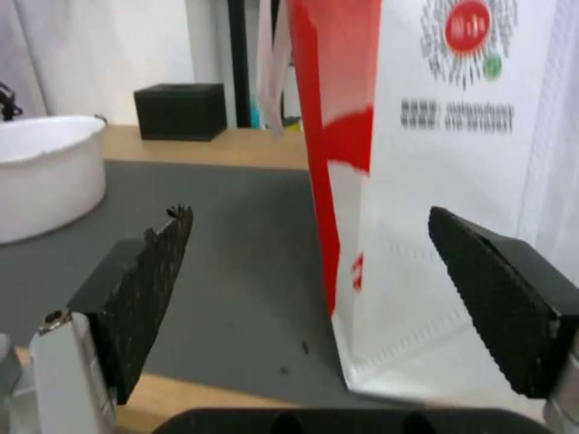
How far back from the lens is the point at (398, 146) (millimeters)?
185

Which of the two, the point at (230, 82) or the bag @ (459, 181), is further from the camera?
point at (230, 82)

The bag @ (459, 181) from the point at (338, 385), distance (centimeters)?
15.5

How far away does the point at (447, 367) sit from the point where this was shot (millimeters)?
218

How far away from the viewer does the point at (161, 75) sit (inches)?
33.7

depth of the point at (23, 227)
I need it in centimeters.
40.1

